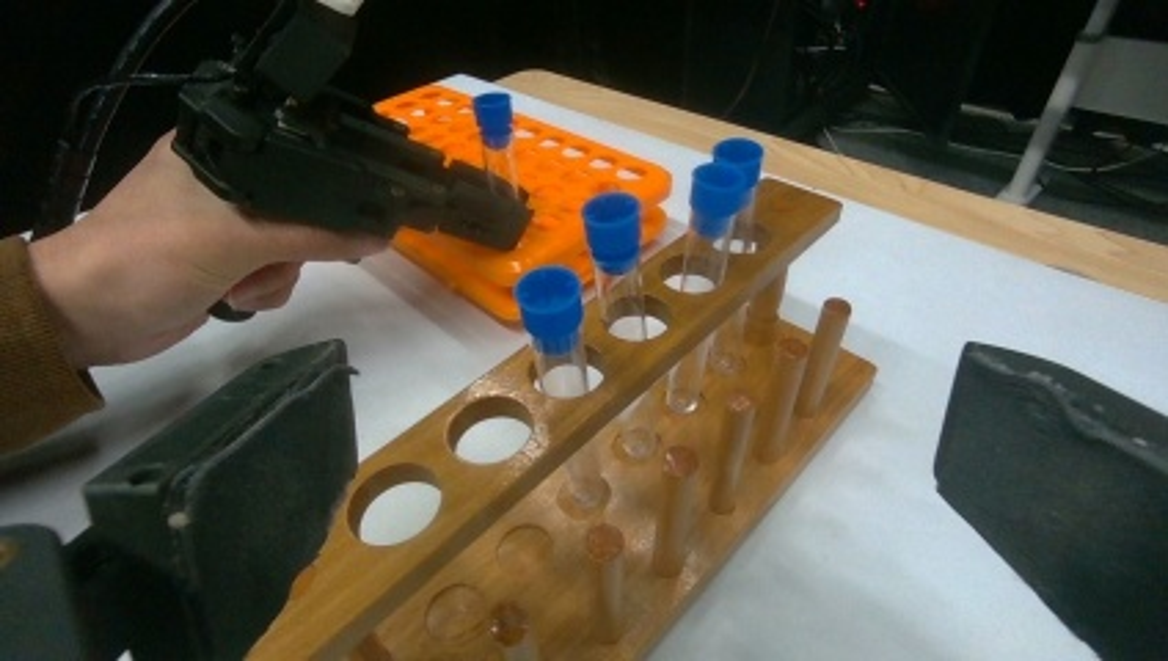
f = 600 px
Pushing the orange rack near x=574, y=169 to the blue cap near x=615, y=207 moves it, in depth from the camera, closer
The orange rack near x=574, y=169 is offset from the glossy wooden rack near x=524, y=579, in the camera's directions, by 1cm to the right, 18cm up and 15cm forward.
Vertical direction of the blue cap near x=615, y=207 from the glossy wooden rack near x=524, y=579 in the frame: up
